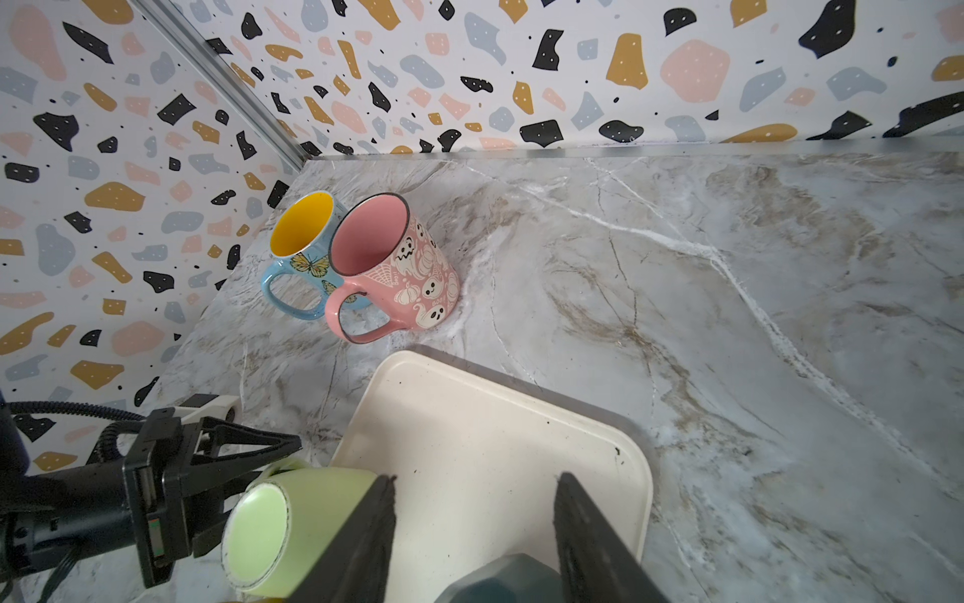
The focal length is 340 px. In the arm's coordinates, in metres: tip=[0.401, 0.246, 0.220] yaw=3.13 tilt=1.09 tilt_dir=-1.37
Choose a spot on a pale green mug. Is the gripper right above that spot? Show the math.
Pale green mug: pixel (292, 509)
Spot straight below the gripper: (573, 519)
Error right in the image ≈ -0.166 m
Error up in the image ≈ 0.005 m
Image right, in the arm's axes = (cos(yaw), sin(yaw)) = (cos(3.13), sin(3.13)) = (-1.000, 0.012)
Image up, in the arm's axes = (-sin(yaw), cos(yaw)) = (-0.012, -1.000)
Move = error right * image right + error up * image up = -0.166 * (-1.000, 0.012) + 0.005 * (-0.012, -1.000) = (0.166, -0.007) m
Goal = tip + move = (0.401, 0.246) + (0.166, -0.007) = (0.567, 0.239) m
Length of the move = sqrt(0.166^2 + (-0.007)^2) = 0.166 m
Lined up (within 0.02 m)? 0.166 >= 0.02, so no
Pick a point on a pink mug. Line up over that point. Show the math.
Pink mug: pixel (389, 262)
Spot straight below the gripper: (573, 519)
Error right in the image ≈ -0.107 m
Error up in the image ≈ 0.172 m
Image right, in the arm's axes = (cos(yaw), sin(yaw)) = (cos(3.13), sin(3.13)) = (-1.000, 0.012)
Image up, in the arm's axes = (-sin(yaw), cos(yaw)) = (-0.012, -1.000)
Move = error right * image right + error up * image up = -0.107 * (-1.000, 0.012) + 0.172 * (-0.012, -1.000) = (0.105, -0.173) m
Goal = tip + move = (0.401, 0.246) + (0.105, -0.173) = (0.506, 0.073) m
Length of the move = sqrt(0.105^2 + (-0.173)^2) = 0.202 m
Lined up before moving (within 0.02 m)? 0.202 >= 0.02, so no
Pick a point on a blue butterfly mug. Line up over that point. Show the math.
Blue butterfly mug: pixel (309, 220)
Spot straight below the gripper: (573, 519)
Error right in the image ≈ -0.241 m
Error up in the image ≈ 0.280 m
Image right, in the arm's axes = (cos(yaw), sin(yaw)) = (cos(3.13), sin(3.13)) = (-1.000, 0.012)
Image up, in the arm's axes = (-sin(yaw), cos(yaw)) = (-0.012, -1.000)
Move = error right * image right + error up * image up = -0.241 * (-1.000, 0.012) + 0.280 * (-0.012, -1.000) = (0.238, -0.283) m
Goal = tip + move = (0.401, 0.246) + (0.238, -0.283) = (0.639, -0.037) m
Length of the move = sqrt(0.238^2 + (-0.283)^2) = 0.370 m
Lined up before moving (within 0.02 m)? 0.370 >= 0.02, so no
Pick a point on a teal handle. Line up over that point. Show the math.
Teal handle: pixel (279, 269)
Spot straight below the gripper: (573, 519)
Error right in the image ≈ -0.260 m
Error up in the image ≈ 0.217 m
Image right, in the arm's axes = (cos(yaw), sin(yaw)) = (cos(3.13), sin(3.13)) = (-1.000, 0.012)
Image up, in the arm's axes = (-sin(yaw), cos(yaw)) = (-0.012, -1.000)
Move = error right * image right + error up * image up = -0.260 * (-1.000, 0.012) + 0.217 * (-0.012, -1.000) = (0.257, -0.220) m
Goal = tip + move = (0.401, 0.246) + (0.257, -0.220) = (0.658, 0.026) m
Length of the move = sqrt(0.257^2 + (-0.220)^2) = 0.338 m
Lined up before moving (within 0.02 m)? 0.338 >= 0.02, so no
